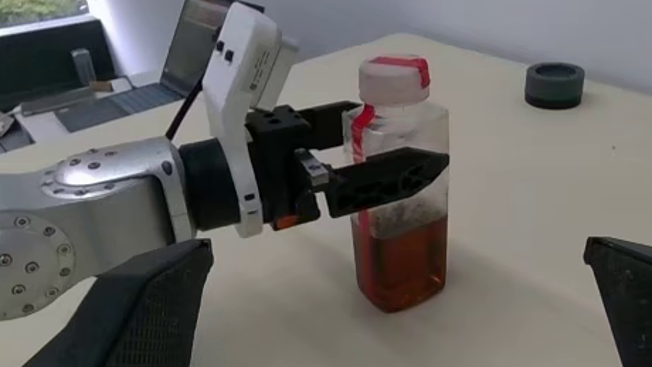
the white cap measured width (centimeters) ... 3.8
